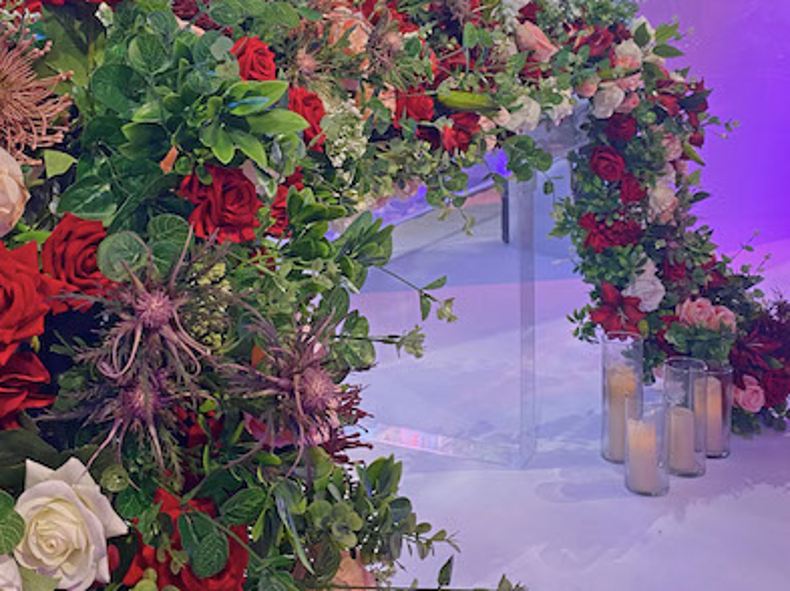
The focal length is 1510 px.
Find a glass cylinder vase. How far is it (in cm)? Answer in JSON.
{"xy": [620, 388], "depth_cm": 305.6}
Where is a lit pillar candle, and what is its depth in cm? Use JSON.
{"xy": [618, 407], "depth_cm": 308.5}
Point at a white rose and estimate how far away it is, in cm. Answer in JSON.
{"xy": [67, 525], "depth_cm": 110.0}
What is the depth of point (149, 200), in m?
1.268
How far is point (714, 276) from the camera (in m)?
3.291
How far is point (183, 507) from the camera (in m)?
1.196
